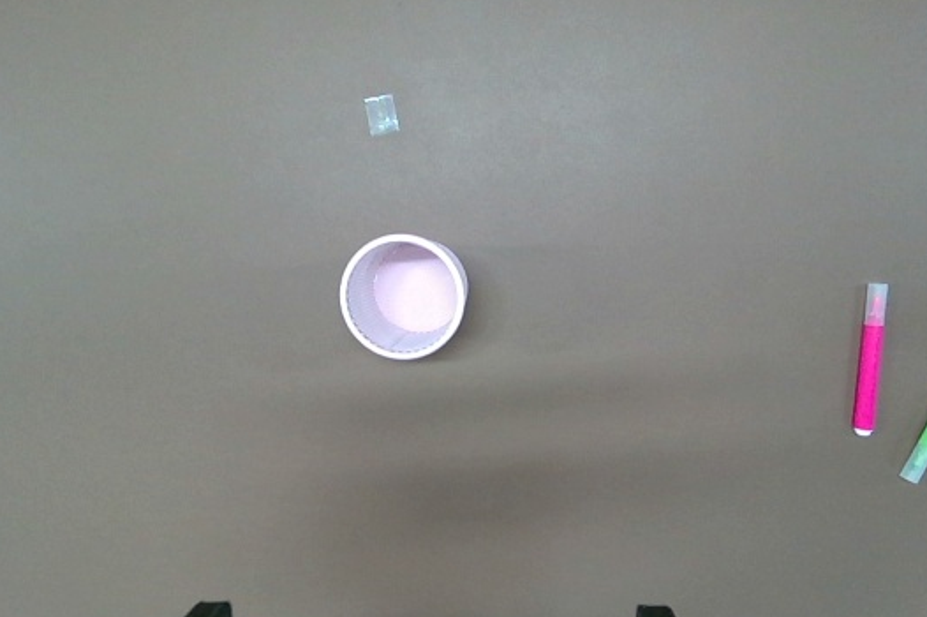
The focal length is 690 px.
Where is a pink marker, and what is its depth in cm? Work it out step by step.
Pixel: (880, 291)
Edge pixels: (863, 434), (878, 285)
Size in the image = √((878 − 863)² + (434 − 285)²) = 150 px
True size ≈ 12.8 cm
Depth = focal length × true size ÷ size in the image = 690 × 12.8 ÷ 150 = 58.9 cm
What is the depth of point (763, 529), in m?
0.617
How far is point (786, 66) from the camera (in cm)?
54.1
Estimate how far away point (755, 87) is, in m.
0.545
